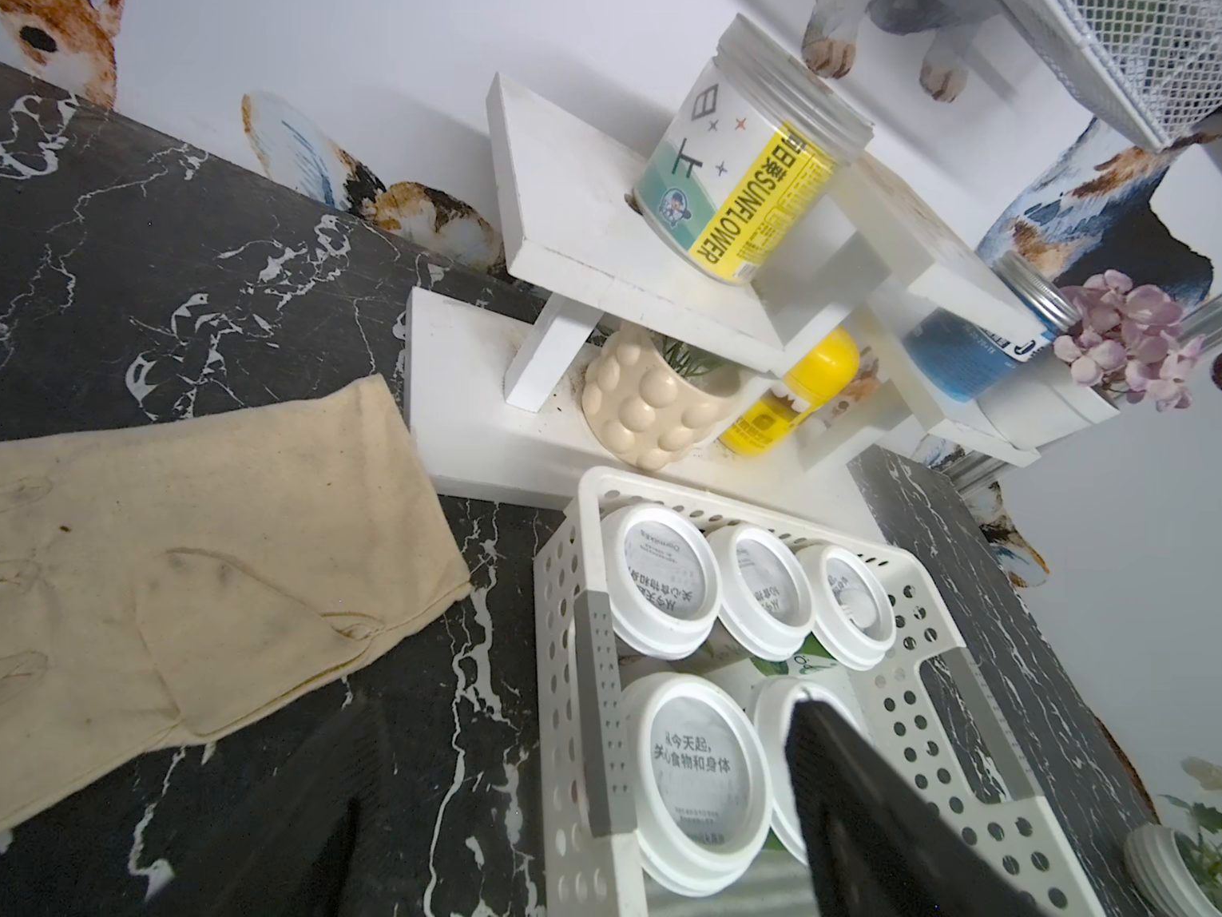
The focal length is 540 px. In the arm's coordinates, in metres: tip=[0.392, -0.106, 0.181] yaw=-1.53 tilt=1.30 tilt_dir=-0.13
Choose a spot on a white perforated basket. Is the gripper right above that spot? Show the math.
White perforated basket: at (580, 623)
Spot straight below the gripper: (361, 867)
Gap right in the image ≈ 0.056 m
Gap up in the image ≈ 0.077 m
Image right, in the arm's axes = (cos(yaw), sin(yaw)) = (cos(-1.53), sin(-1.53)) = (0.041, -0.999)
Image up, in the arm's axes = (-sin(yaw), cos(yaw)) = (0.999, 0.041)
Move = gap right * image right + gap up * image up = 0.056 * (0.041, -0.999) + 0.077 * (0.999, 0.041) = (0.079, -0.053) m
Target = tip + move = (0.392, -0.106) + (0.079, -0.053) = (0.471, -0.159) m
Distance to move = sqrt(0.079^2 + (-0.053)^2) = 0.095 m
Lined up (within 0.02 m)? 0.095 >= 0.02, so no
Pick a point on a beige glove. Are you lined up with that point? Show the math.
Beige glove: at (89, 581)
Spot straight below the gripper: (361, 867)
Gap right in the image ≈ -0.120 m
Gap up in the image ≈ 0.069 m
Image right, in the arm's axes = (cos(yaw), sin(yaw)) = (cos(-1.53), sin(-1.53)) = (0.041, -0.999)
Image up, in the arm's axes = (-sin(yaw), cos(yaw)) = (0.999, 0.041)
Move = gap right * image right + gap up * image up = -0.120 * (0.041, -0.999) + 0.069 * (0.999, 0.041) = (0.064, 0.123) m
Target = tip + move = (0.392, -0.106) + (0.064, 0.123) = (0.456, 0.017) m
Distance to move = sqrt(0.064^2 + 0.123^2) = 0.139 m
Lined up (within 0.02 m)? 0.139 >= 0.02, so no
